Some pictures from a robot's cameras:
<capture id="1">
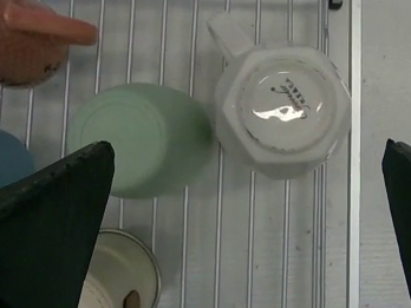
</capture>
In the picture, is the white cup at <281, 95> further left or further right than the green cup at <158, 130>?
right
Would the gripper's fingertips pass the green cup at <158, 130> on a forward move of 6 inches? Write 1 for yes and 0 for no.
1
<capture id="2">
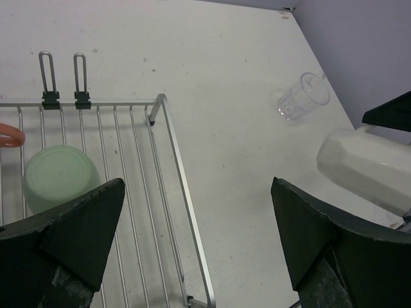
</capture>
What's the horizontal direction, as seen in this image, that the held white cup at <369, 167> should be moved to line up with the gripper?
left
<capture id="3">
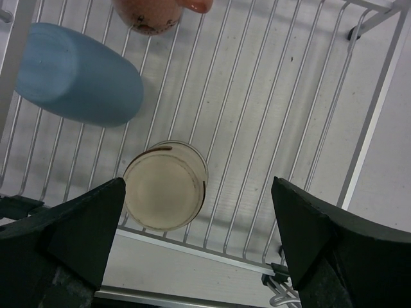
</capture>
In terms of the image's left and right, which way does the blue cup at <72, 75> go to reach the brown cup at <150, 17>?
right
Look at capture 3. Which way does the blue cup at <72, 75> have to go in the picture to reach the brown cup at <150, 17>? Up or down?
up
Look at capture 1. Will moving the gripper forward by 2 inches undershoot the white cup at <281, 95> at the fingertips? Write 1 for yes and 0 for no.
1
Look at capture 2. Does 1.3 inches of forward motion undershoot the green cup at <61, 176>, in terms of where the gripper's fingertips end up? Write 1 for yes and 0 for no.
1
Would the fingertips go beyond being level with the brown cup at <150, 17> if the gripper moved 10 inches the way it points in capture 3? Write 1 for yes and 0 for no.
1
